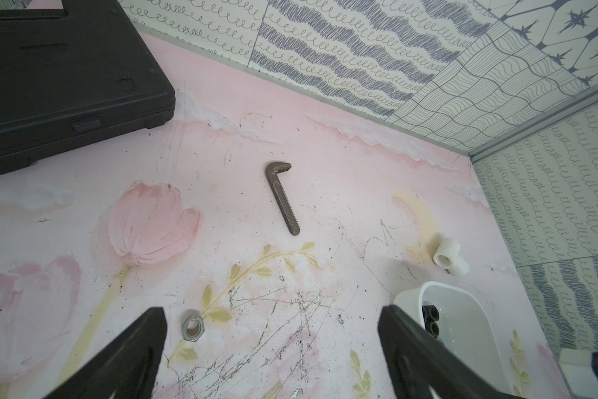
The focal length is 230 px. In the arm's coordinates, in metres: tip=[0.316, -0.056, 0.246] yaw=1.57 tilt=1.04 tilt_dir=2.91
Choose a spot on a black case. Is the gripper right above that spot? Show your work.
Black case: at (58, 78)
Where the gripper would land: (204, 329)
Error right in the picture ≈ -0.229 m
Error up in the picture ≈ 0.259 m
Picture right, in the arm's axes = (cos(yaw), sin(yaw)) = (cos(1.57), sin(1.57)) = (0.001, 1.000)
Picture up, in the arm's axes = (-sin(yaw), cos(yaw)) = (-1.000, 0.001)
Move = error right * picture right + error up * picture up = -0.229 * (0.001, 1.000) + 0.259 * (-1.000, 0.001) = (-0.259, -0.229) m
Goal = tip + move = (0.316, -0.056) + (-0.259, -0.229) = (0.057, -0.285) m
Distance to move = sqrt((-0.259)^2 + (-0.229)^2) = 0.346 m
Lined up (within 0.02 m)? 0.346 >= 0.02, so no
